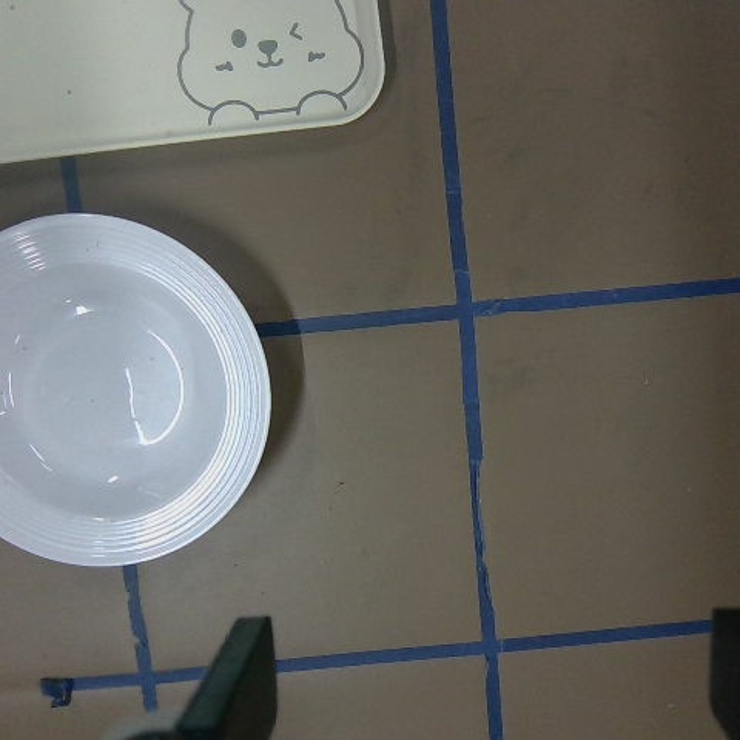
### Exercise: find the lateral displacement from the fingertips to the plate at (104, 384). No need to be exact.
For the plate at (104, 384): 23 cm left.

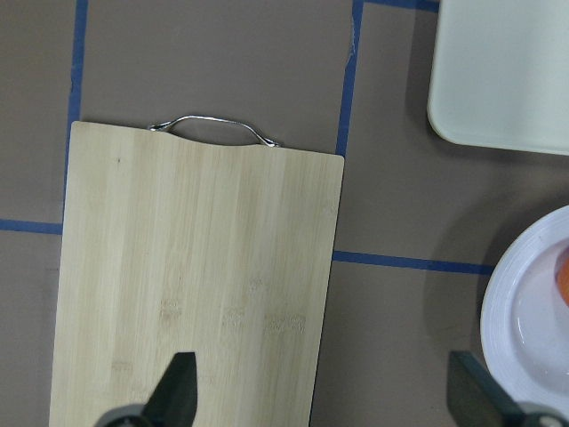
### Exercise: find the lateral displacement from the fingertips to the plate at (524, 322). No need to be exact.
For the plate at (524, 322): 23 cm right.

